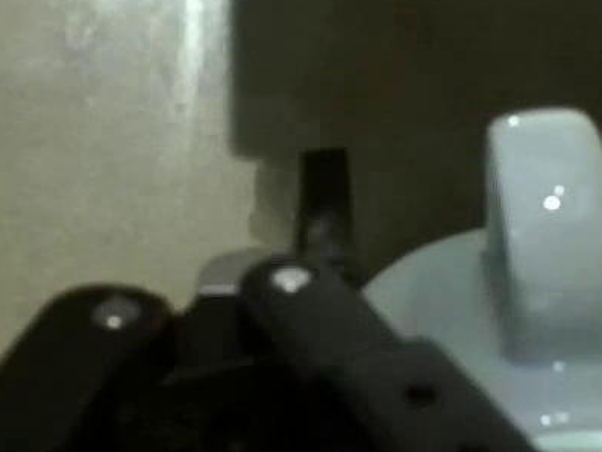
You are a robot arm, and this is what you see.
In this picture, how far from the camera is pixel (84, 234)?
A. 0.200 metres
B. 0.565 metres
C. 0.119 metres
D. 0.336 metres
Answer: A. 0.200 metres
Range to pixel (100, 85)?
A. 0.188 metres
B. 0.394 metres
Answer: A. 0.188 metres
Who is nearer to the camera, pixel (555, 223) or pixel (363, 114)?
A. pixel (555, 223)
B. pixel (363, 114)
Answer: A. pixel (555, 223)
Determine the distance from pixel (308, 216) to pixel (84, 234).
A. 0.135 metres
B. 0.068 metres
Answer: B. 0.068 metres
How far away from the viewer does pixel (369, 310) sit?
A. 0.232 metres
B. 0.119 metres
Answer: B. 0.119 metres
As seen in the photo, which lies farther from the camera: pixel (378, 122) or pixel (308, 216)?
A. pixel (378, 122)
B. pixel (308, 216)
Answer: A. pixel (378, 122)
